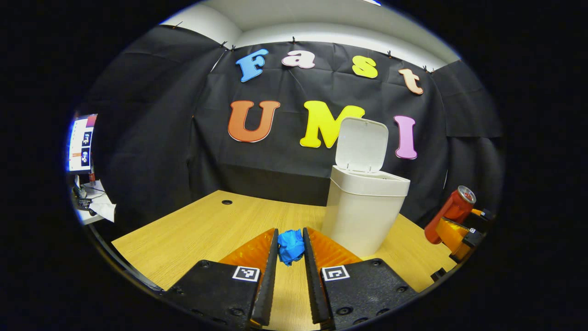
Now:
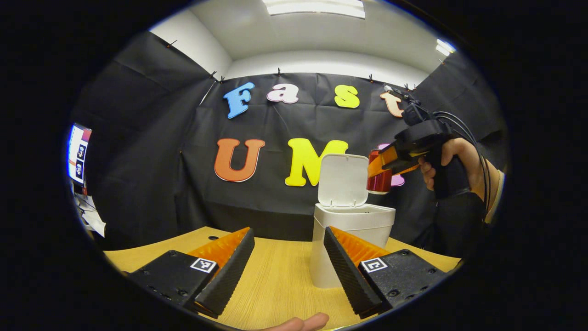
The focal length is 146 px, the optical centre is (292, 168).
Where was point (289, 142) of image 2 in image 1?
[305, 104]
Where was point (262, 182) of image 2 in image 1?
[277, 142]
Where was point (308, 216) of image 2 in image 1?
[322, 178]
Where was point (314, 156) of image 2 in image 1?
[330, 119]
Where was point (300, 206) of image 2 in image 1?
[314, 168]
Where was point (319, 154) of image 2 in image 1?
[335, 117]
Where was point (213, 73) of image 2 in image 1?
[223, 43]
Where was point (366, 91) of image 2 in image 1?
[384, 65]
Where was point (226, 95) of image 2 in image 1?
[238, 61]
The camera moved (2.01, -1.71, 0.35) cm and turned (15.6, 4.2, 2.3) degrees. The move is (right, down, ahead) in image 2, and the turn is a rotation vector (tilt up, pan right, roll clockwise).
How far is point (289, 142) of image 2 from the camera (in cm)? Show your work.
Same point in image 1: (305, 104)
Lens distortion: too large to triangulate
Depth by eye ~ 81.6 cm
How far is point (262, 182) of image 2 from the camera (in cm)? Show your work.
Same point in image 1: (277, 142)
Lens distortion: small
Without the rotation = (277, 142) rotated by (-15.6, -4.2, -2.3) degrees = (266, 183)
Disparity in x = 266 - 262 = 4 px, too small to triangulate
Depth by eye ~ 76.4 cm
